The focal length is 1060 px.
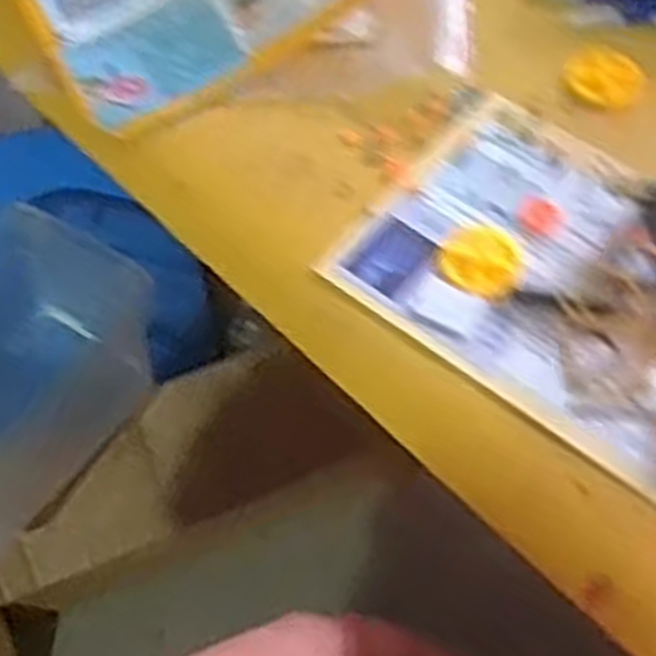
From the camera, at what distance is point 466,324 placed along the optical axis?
460mm

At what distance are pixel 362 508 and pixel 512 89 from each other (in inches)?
30.07

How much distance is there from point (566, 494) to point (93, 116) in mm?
286

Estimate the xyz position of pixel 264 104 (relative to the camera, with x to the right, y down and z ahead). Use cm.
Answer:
(-3.2, -11.2, 52.5)

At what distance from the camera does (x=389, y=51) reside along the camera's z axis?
530mm

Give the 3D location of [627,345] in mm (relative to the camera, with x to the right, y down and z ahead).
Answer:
(125, 7, 446)

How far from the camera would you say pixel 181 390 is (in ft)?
2.920

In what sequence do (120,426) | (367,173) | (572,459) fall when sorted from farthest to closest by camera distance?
(120,426)
(367,173)
(572,459)

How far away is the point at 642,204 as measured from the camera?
0.484 metres

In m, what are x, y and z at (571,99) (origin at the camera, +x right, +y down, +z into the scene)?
(0.123, -0.115, 0.527)

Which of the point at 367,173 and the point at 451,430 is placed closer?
the point at 451,430

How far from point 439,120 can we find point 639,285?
132mm

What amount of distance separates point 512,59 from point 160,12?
0.183 meters

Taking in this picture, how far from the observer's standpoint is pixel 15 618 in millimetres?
1086

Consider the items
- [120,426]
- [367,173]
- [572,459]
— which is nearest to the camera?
[572,459]

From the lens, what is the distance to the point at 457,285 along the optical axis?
1.540ft

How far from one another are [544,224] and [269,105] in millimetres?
149

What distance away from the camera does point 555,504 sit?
426mm

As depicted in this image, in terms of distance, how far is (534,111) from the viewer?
0.524 metres

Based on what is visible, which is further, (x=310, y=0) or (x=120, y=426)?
(x=120, y=426)

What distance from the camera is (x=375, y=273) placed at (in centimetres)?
47.6

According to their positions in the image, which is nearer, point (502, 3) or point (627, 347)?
point (627, 347)

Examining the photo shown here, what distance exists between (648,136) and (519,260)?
102 mm
